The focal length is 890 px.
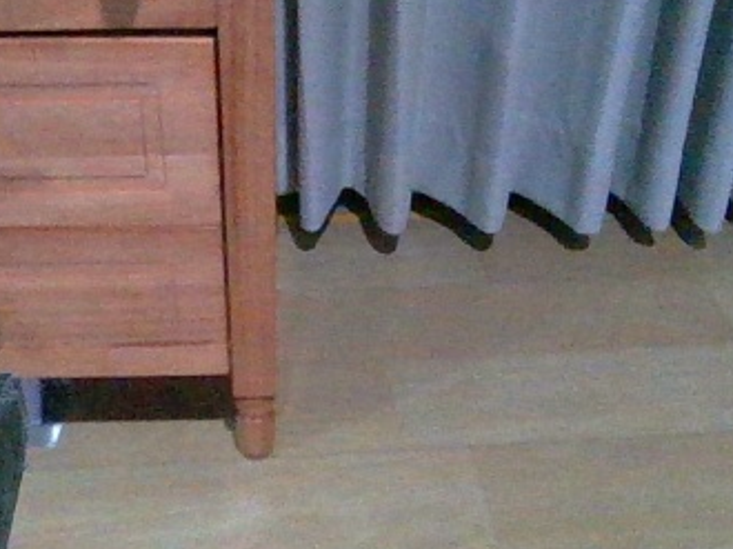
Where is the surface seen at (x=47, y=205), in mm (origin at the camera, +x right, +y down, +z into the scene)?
(-234, -51, 634)

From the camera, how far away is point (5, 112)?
58.8 centimetres

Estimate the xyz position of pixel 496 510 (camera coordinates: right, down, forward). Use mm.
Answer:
(114, 208, 810)

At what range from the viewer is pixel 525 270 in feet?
3.564

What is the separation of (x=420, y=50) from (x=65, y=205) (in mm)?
424

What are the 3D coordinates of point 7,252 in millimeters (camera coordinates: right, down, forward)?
(-272, -17, 653)

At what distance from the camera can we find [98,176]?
2.051 feet

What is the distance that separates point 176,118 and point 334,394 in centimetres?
39.7

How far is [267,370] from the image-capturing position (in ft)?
2.467

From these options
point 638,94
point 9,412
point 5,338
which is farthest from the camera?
point 638,94

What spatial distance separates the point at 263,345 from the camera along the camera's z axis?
733mm

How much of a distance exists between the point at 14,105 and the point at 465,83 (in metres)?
0.515

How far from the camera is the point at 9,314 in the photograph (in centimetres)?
68.7

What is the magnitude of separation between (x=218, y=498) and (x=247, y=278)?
0.225 m

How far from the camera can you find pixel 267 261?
680 mm

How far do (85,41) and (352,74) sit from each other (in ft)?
1.291

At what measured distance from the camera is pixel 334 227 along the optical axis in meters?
1.144

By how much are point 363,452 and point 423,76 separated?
1.272 ft

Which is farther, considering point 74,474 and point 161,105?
point 74,474

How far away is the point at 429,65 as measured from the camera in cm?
92.5

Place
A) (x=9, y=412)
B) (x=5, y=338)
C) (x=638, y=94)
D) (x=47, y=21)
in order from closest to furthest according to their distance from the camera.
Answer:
(x=9, y=412)
(x=47, y=21)
(x=5, y=338)
(x=638, y=94)

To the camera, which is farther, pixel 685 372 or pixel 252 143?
pixel 685 372

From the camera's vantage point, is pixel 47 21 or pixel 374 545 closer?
pixel 47 21
